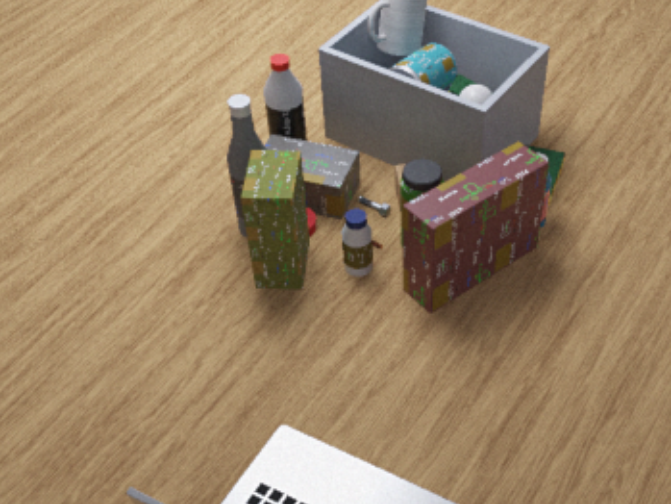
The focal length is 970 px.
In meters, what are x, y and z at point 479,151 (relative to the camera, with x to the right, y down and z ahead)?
(0.218, -0.151, 1.463)

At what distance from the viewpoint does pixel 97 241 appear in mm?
1507

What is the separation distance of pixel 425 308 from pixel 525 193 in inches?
8.35

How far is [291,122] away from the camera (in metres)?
1.561

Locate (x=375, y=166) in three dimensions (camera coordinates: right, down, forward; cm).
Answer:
(6.8, -13.9, 160.3)

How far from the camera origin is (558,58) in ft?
5.905

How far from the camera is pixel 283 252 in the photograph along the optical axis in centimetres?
136.1

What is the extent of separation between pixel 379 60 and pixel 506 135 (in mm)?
297

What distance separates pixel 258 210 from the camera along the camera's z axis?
130.9cm

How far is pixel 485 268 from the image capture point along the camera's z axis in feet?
4.548

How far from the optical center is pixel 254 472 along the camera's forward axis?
46.24 inches

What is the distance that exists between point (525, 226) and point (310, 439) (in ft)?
1.477

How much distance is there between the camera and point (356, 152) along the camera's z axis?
1526mm

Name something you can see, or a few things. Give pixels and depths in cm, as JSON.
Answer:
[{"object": "box", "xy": [275, 218], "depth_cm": 131.6}, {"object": "bottle", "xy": [356, 243], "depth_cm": 137.8}]
